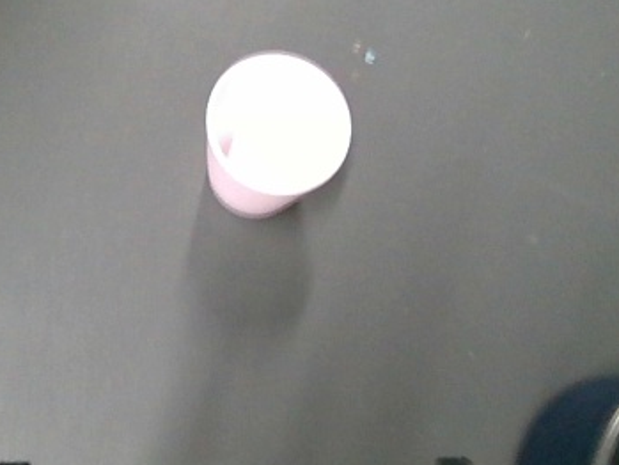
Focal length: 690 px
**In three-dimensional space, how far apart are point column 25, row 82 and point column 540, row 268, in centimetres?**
about 35.0 centimetres

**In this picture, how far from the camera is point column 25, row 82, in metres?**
about 0.407 metres

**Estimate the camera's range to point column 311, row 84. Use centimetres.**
about 36.9 centimetres

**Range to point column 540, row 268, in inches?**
about 18.4 inches

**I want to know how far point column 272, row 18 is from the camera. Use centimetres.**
about 46.0 centimetres

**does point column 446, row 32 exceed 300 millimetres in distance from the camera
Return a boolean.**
true

